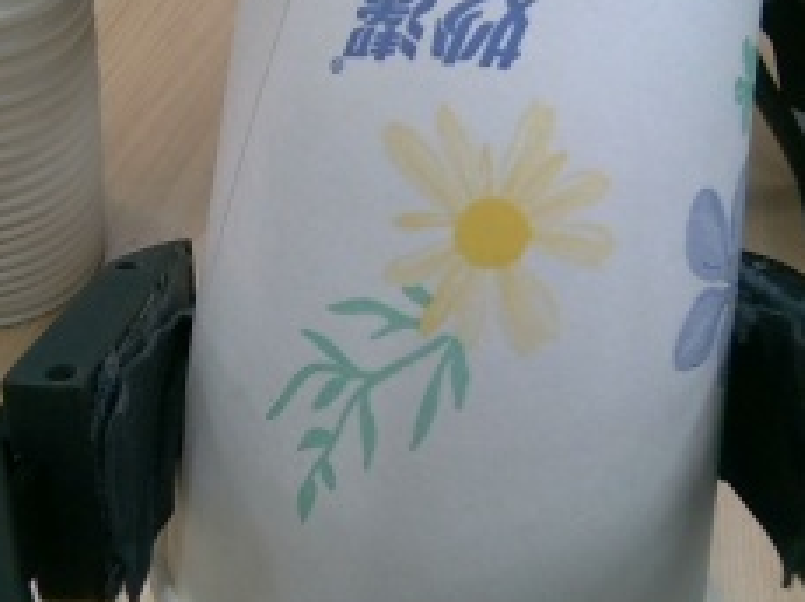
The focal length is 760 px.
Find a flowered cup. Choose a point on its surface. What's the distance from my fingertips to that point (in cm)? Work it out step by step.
Where the fingertips would meet: pixel (424, 333), depth: about 11.4 cm
Flowered cup: pixel (439, 533), depth: about 7.2 cm
Ahead = object depth - fingertip depth = 7.2 - 11.4 = -4.2 cm
Right of the fingertips: about -0.2 cm
Down from the fingertips: about 1.6 cm
Distance = sqrt(ahead^2 + right^2 + down^2) = sqrt((-4.2)^2 + (-0.2)^2 + 1.6^2) = 4.5 cm
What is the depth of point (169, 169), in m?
0.279
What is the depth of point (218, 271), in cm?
8.2
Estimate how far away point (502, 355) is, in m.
0.071
